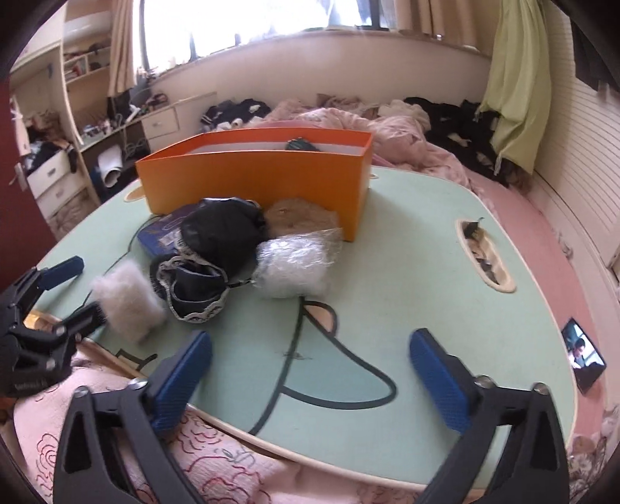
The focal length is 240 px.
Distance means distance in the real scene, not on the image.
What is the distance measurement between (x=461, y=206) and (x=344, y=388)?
0.826 feet

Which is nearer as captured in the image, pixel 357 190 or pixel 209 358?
pixel 209 358

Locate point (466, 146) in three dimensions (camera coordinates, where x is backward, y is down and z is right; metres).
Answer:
(-0.838, -0.544, 0.729)

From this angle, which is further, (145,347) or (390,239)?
(390,239)

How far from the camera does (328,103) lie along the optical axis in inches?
42.39

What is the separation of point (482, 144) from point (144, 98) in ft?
7.777

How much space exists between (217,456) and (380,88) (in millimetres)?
1458

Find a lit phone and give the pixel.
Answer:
(584,358)

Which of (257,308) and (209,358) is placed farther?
(257,308)

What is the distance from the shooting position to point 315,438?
0.080 meters

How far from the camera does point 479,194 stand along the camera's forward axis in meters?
0.561

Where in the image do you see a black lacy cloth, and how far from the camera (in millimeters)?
[220, 236], 131 millimeters

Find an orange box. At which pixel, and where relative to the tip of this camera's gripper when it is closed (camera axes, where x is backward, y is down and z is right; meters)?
[252,178], offset (-0.041, -0.101, -0.045)

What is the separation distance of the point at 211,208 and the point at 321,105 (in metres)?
1.274

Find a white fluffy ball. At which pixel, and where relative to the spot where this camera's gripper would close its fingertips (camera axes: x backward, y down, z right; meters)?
(128, 302), offset (0.037, -0.017, -0.091)

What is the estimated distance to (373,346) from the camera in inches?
4.52

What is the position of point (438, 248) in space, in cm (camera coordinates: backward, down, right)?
(-17.8, -1.3, 10.7)

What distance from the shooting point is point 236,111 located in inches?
47.00

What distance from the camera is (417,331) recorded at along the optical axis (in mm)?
99

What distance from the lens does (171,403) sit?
2.42 inches

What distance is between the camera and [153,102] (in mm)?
1273
